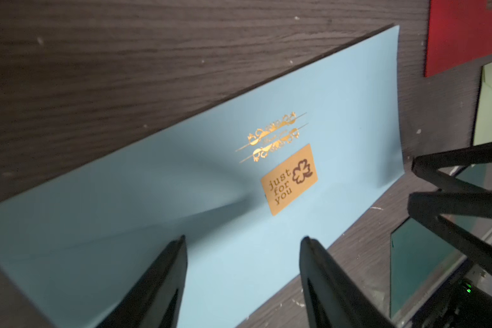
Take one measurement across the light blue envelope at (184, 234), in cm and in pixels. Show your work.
Physical span ≈ 21.9 cm
Edge pixels: (33, 302), (399, 138)
Apparent span = √((399 − 33)² + (302 − 138)²) = 401 px
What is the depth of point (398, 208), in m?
0.187
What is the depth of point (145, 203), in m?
0.084
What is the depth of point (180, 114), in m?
0.084
